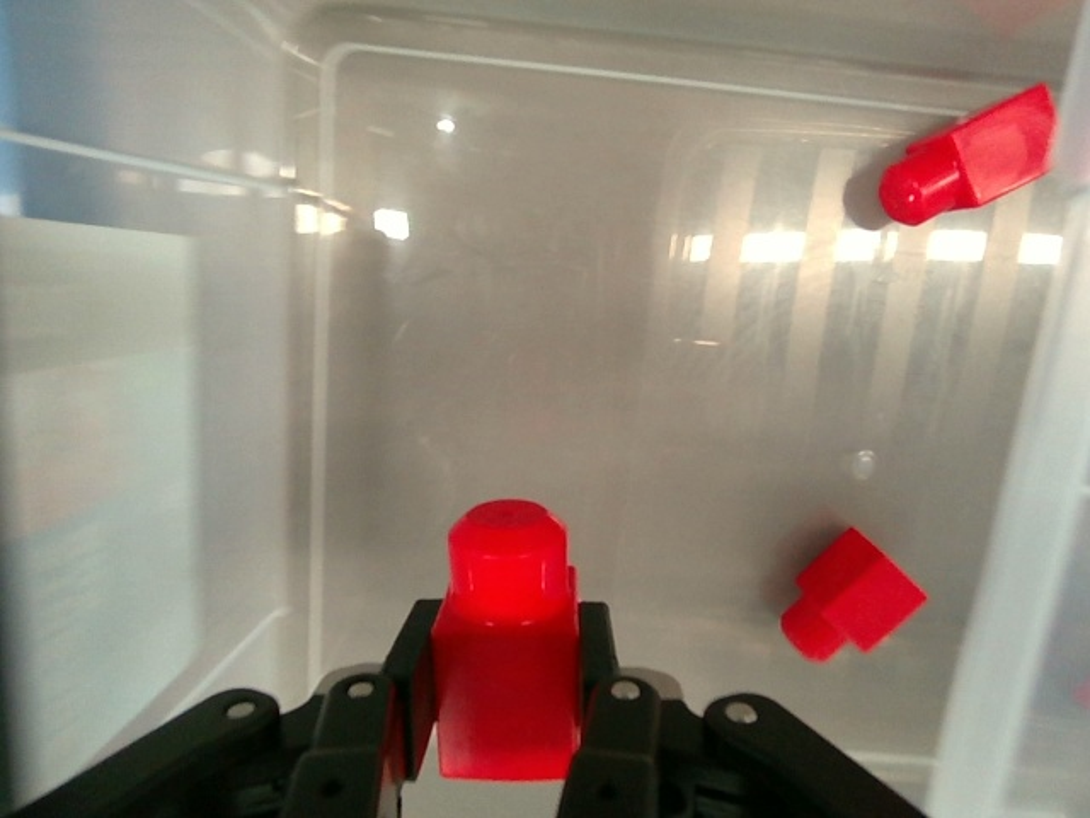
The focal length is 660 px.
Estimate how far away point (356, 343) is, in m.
0.29
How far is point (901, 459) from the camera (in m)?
0.30
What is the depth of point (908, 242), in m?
0.28
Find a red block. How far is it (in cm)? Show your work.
Pixel: (860, 597)
Edges: (800, 650), (890, 560)
Span in pixels = √((890 − 800)² + (650 − 560)²) = 127 px
Actual span ≈ 5.7 cm
Distance from the camera = focal length × actual span / span in pixels = 660 × 5.7 / 127 = 29.6 cm
